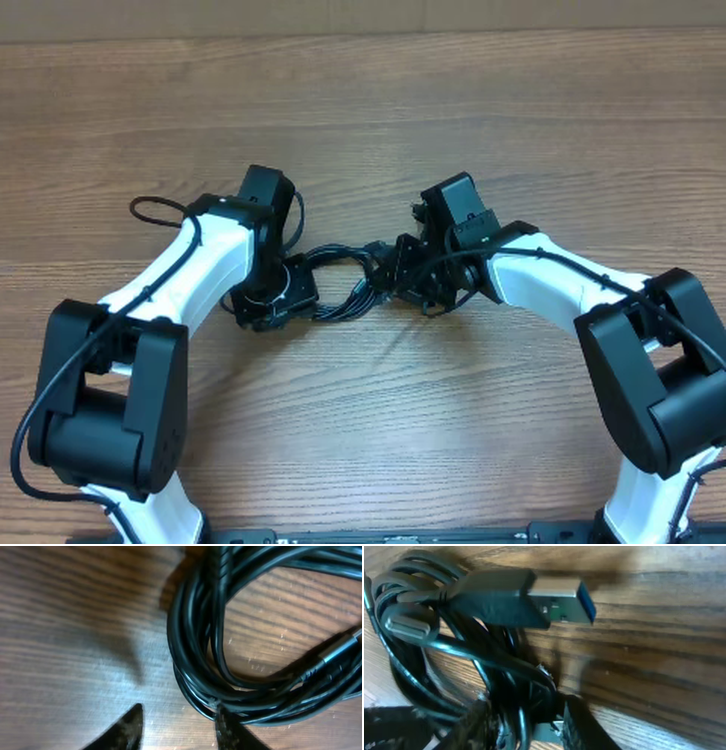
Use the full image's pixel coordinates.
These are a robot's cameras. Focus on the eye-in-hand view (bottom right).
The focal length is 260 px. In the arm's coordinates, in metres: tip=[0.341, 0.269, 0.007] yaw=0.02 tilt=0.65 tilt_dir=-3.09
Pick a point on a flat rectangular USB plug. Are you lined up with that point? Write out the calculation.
Flat rectangular USB plug: at (557, 605)
Where the gripper would land if lowered vertically: (549, 693)
Gap right in the picture ≈ 0.007 m
Gap up in the picture ≈ 0.042 m
Picture right, in the arm's axes = (cos(yaw), sin(yaw)) = (cos(0.02), sin(0.02)) = (1.000, 0.020)
Picture up, in the arm's axes = (-sin(yaw), cos(yaw)) = (-0.020, 1.000)
Move = gap right × picture right + gap up × picture up = 0.007 × (1.000, 0.020) + 0.042 × (-0.020, 1.000) = (0.006, 0.042) m
Goal = tip + move = (0.341, 0.269) + (0.006, 0.042) = (0.347, 0.311) m
Distance to move = √(0.006² + 0.042²) = 0.042 m
Lined up (within 0.02 m)? 0.042 ≥ 0.02, so no
